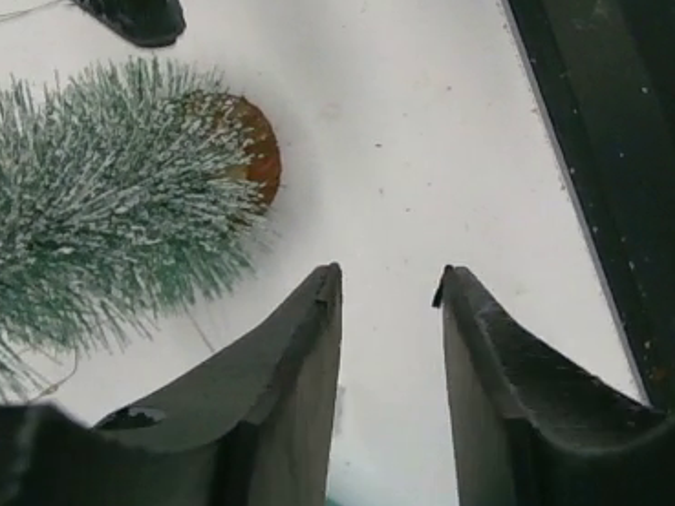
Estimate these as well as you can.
What depth does the camera see the surface at column 655, row 19 at? No need to be exact.
approximately 314 millimetres
Tell which is farther away: the surface at column 624, row 384 or the surface at column 191, row 477.
the surface at column 624, row 384
Please verify whether the lens is less than 800 millimetres from the surface at column 399, row 28. Answer yes or no.
yes
Need depth of the surface at column 410, row 463 from the camera. No need to be exact.
approximately 455 millimetres
how far away is the surface at column 125, row 282 from the camera in this shot
No need to be exact.
approximately 339 millimetres
What's the camera depth reading for the surface at column 150, row 141? No need to be exact.
approximately 344 millimetres
